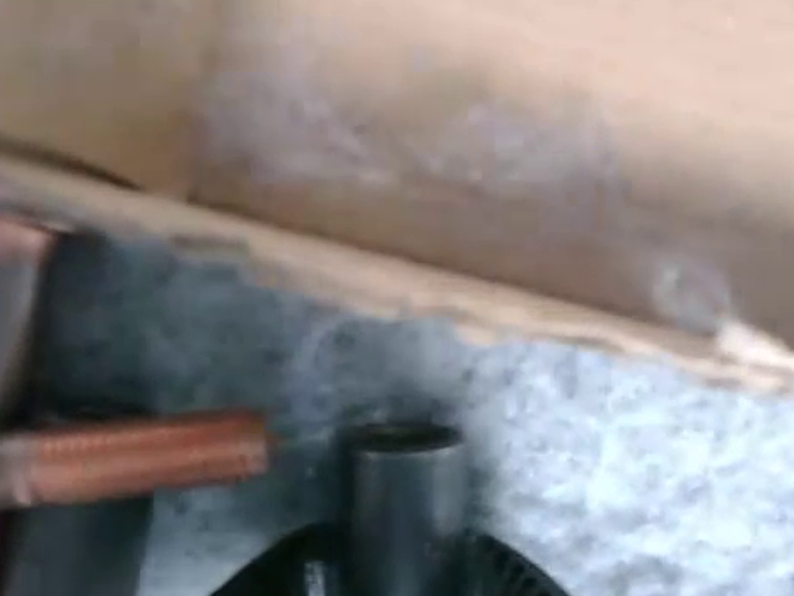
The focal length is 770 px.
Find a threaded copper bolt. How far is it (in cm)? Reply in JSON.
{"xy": [91, 460], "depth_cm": 9.9}
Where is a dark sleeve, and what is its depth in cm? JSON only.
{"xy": [400, 540], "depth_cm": 10.6}
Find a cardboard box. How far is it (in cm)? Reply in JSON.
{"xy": [550, 161], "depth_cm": 11.2}
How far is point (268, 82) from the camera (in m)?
0.11
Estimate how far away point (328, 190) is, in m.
0.11
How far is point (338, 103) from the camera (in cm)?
11.0
